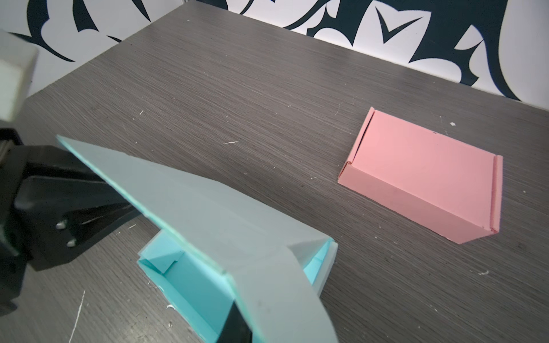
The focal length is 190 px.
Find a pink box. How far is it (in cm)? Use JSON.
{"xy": [427, 175], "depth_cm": 21.8}
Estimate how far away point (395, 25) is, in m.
0.381
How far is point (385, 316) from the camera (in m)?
0.193
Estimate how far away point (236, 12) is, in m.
0.561
